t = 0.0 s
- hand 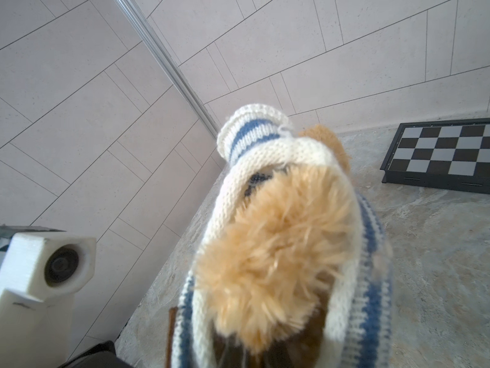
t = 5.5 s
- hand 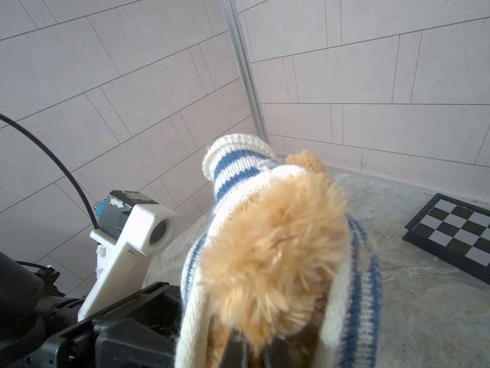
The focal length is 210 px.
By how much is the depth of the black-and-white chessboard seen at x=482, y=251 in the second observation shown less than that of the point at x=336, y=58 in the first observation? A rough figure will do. 14 cm
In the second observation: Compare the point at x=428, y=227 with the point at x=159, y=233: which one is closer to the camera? the point at x=159, y=233
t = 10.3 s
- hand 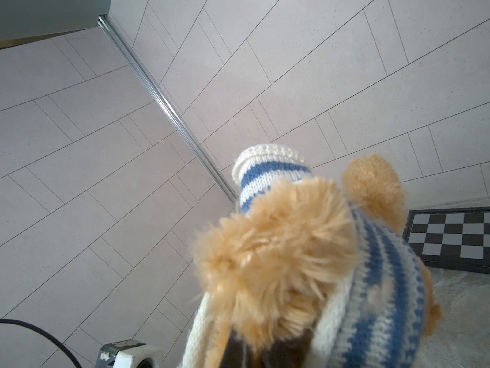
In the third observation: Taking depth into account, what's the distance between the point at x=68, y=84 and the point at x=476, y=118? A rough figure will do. 104 cm
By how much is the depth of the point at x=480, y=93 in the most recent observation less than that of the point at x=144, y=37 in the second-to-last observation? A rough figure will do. 19 cm
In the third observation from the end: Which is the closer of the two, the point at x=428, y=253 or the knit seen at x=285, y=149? the knit seen at x=285, y=149
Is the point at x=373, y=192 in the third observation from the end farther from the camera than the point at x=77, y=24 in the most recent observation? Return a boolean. false
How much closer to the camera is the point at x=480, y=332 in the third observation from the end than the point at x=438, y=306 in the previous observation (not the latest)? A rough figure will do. 11 cm
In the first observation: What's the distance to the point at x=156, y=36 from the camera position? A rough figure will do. 67 cm
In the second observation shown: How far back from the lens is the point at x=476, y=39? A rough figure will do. 36 cm
